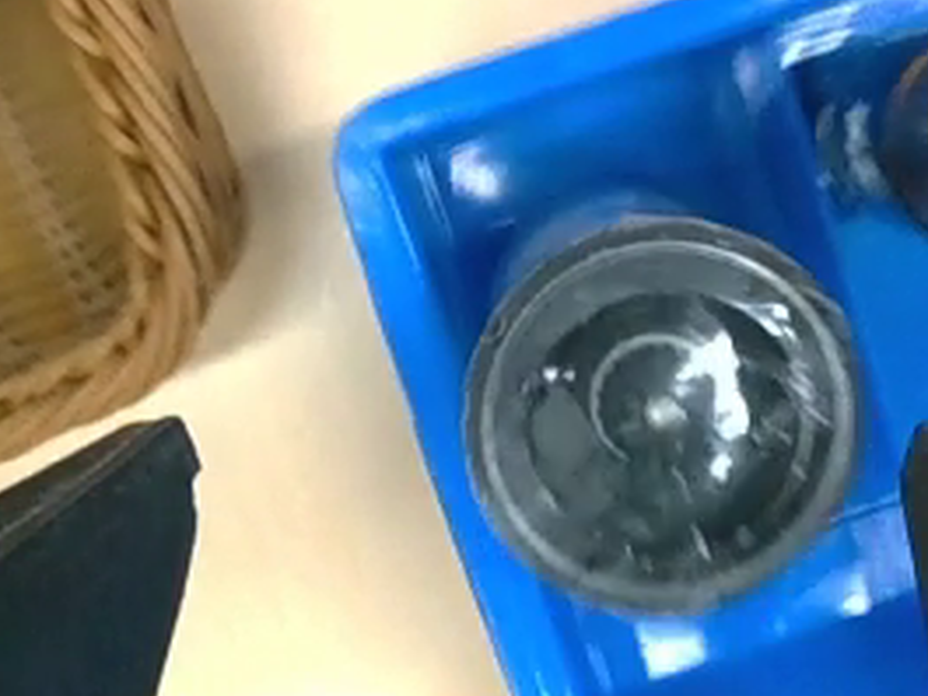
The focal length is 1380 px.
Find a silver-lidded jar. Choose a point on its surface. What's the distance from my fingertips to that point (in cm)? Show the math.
Where the fingertips would meet: at (548, 449), depth ≈ 14.9 cm
Silver-lidded jar: at (656, 410), depth ≈ 21.0 cm
Ahead = object depth - fingertip depth = 21.0 - 14.9 = 6.1 cm
Right of the fingertips ≈ 1.4 cm
Down from the fingertips ≈ 0.1 cm
Total distance = √(ahead² + right² + down²) = √(6.1² + 1.4² + 0.1²) = 6.3 cm
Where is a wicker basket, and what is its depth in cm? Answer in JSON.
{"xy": [152, 141], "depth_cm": 27.3}
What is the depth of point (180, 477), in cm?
15.0
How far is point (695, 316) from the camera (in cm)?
20.9
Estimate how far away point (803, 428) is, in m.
0.21
